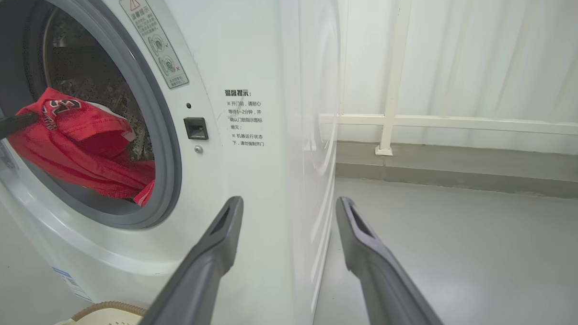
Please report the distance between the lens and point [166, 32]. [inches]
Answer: 8.0 inches
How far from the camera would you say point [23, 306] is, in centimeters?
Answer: 54.2 centimeters
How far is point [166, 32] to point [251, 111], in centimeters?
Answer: 10.1 centimeters
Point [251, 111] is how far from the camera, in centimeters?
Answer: 19.2 centimeters
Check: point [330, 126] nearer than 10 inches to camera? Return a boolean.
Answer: false
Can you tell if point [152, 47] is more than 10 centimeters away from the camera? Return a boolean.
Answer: true
